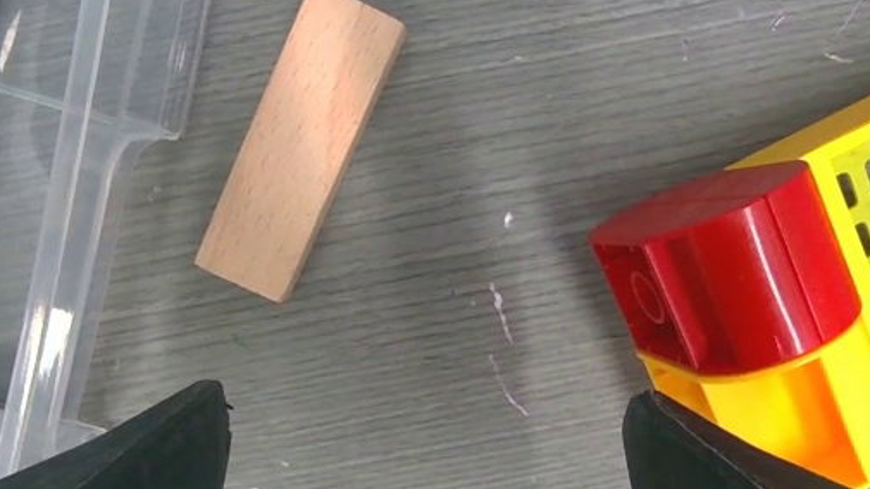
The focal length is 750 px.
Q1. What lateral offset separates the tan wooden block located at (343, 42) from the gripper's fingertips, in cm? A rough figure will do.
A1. 2 left

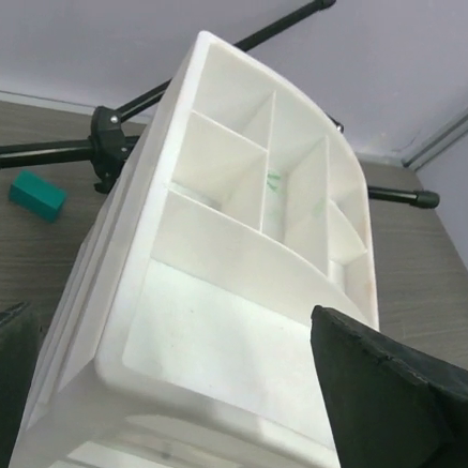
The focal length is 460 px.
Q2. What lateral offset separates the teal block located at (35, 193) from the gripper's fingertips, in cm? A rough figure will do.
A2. 14 left

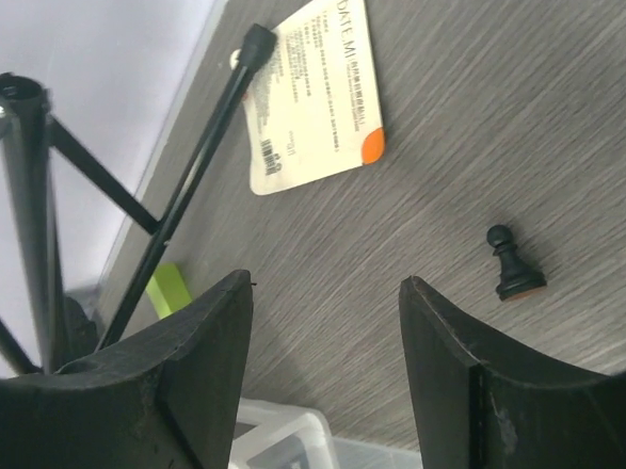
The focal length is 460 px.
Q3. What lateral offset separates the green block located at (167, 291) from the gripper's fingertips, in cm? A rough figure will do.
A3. 14 left

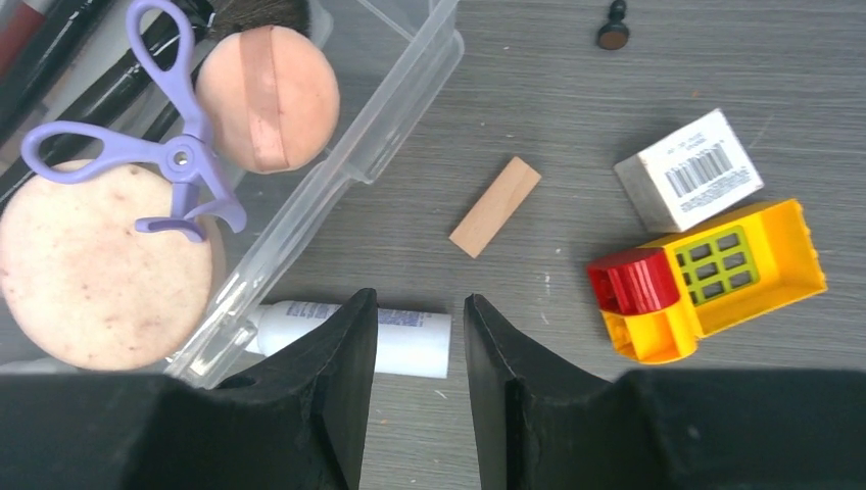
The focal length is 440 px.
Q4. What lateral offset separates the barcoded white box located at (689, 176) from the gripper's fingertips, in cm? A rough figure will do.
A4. 16 right

